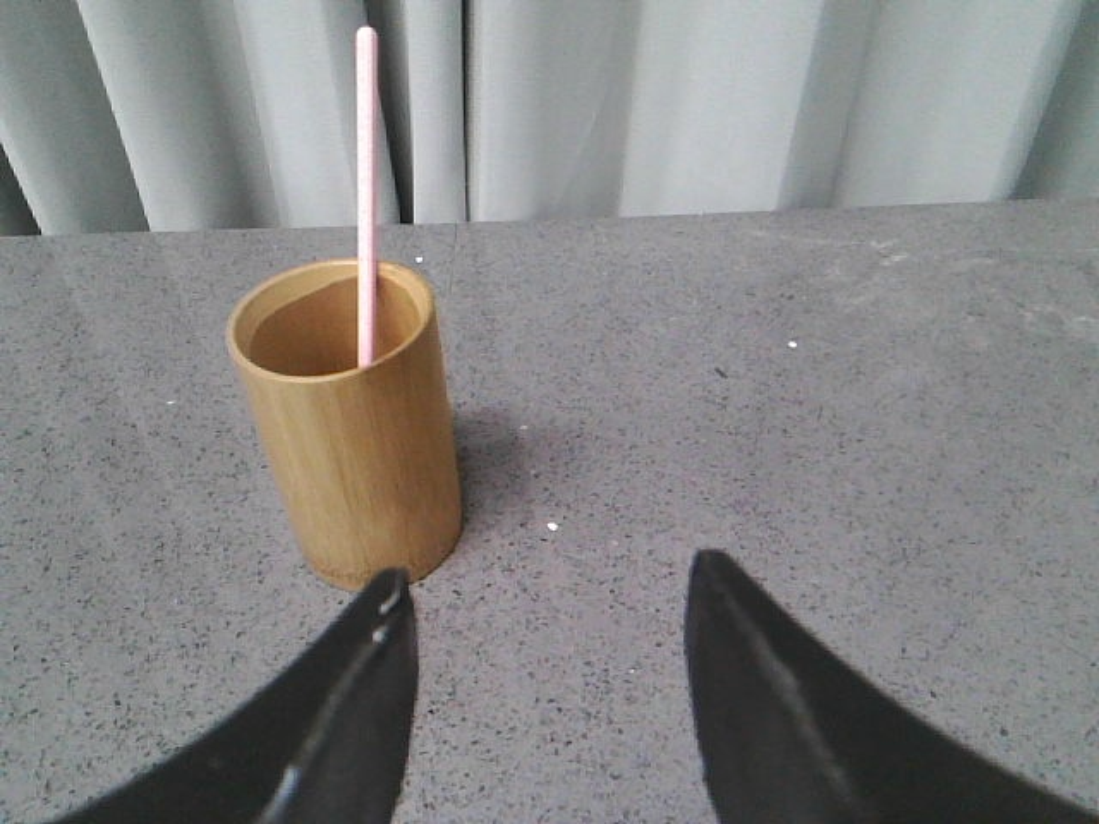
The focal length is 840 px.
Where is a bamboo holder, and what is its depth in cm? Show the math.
Pixel: (356, 438)
Endpoints: (260, 437), (449, 408)
Size in the image = sqrt((449 - 260)**2 + (437 - 408)**2) = 191 px
Physical size ~ 7.5 cm
Distance from the camera = focal length * physical size / size in the image = 840 * 7.5 / 191 = 33.0 cm
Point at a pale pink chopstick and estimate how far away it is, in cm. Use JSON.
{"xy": [364, 42], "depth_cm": 34.1}
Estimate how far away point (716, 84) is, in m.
0.60
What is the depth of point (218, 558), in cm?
40.3
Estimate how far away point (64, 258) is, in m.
0.61
